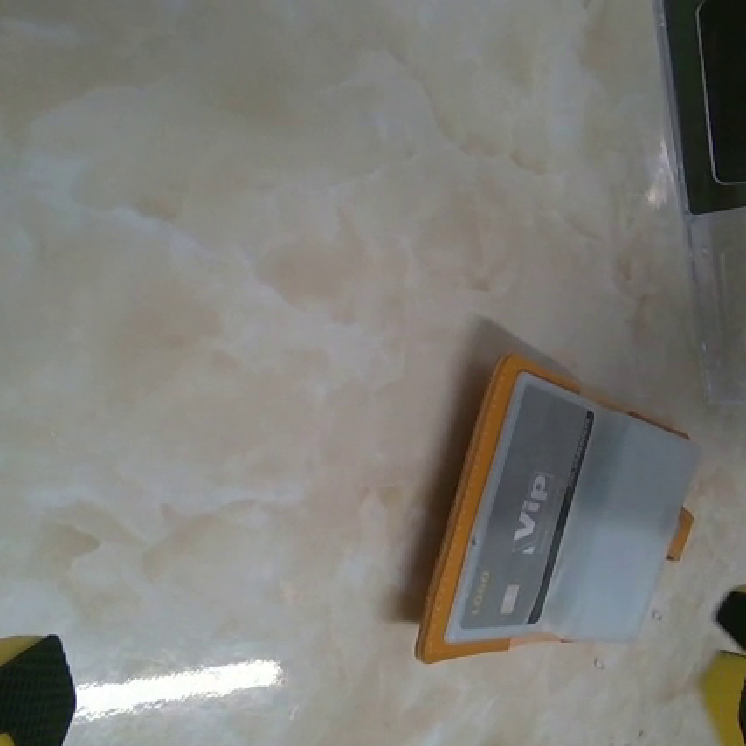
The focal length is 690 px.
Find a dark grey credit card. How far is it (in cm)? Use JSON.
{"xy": [514, 549], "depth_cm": 24.6}
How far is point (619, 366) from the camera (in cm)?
29.3
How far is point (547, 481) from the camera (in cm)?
25.3
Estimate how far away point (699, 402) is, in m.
0.347
